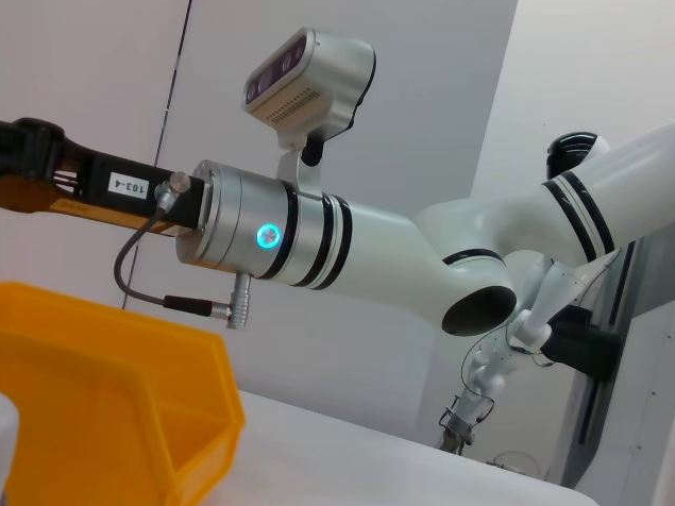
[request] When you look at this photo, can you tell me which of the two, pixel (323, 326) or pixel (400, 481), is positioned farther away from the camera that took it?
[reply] Pixel (323, 326)
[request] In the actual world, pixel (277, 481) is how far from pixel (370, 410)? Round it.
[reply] Roughly 27 centimetres
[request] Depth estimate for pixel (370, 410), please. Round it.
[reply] Roughly 81 centimetres
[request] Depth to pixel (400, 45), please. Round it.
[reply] Roughly 80 centimetres
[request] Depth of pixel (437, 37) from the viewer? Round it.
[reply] Roughly 79 centimetres
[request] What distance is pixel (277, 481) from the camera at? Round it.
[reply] Roughly 56 centimetres
